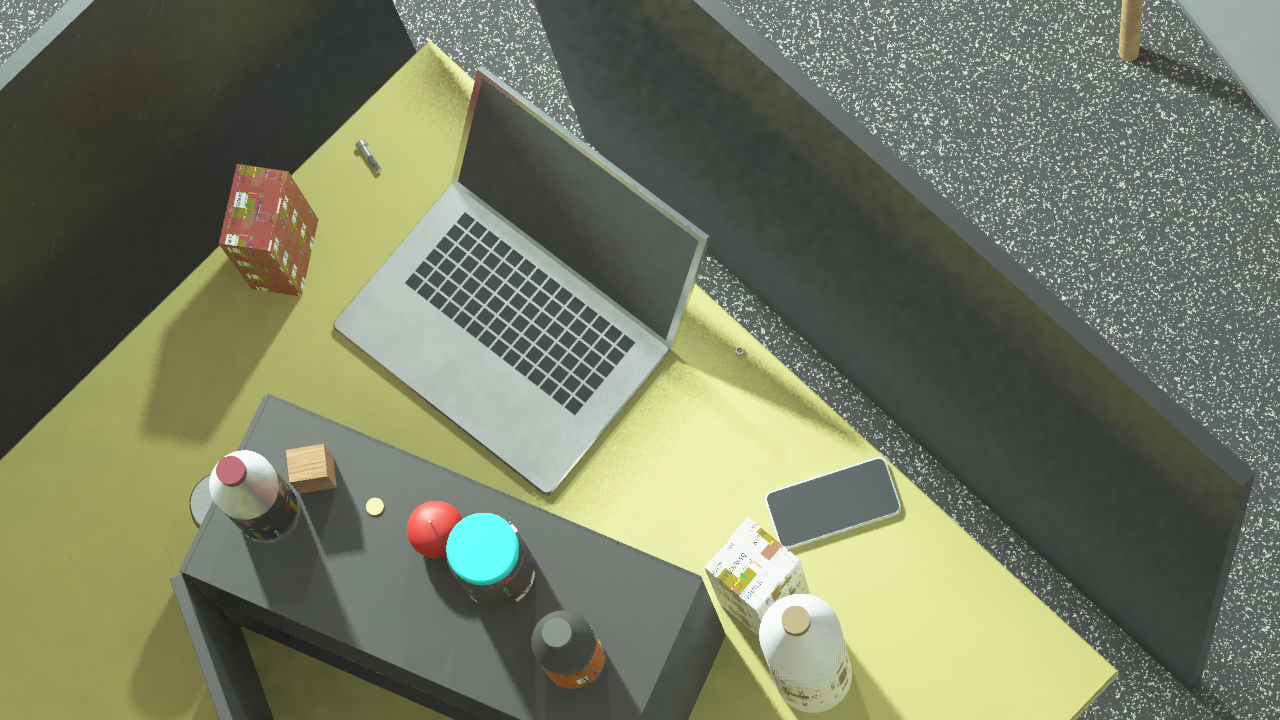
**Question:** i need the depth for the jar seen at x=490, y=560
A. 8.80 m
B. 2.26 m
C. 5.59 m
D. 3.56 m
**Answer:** D

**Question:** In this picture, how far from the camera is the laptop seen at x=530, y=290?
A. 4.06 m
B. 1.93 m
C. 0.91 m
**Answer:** A

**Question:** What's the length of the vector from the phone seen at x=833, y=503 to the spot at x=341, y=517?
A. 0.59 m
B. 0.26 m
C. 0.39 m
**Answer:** A

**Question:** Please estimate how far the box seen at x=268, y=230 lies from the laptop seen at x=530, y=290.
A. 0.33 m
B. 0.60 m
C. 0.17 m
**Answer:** A

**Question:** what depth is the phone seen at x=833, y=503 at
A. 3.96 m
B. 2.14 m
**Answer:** A

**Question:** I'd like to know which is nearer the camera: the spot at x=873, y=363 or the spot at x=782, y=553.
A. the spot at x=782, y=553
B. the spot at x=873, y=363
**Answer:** A

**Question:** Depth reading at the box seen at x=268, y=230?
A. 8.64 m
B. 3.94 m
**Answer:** B

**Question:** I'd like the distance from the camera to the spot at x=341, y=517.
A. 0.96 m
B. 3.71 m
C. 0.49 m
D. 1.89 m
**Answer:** B

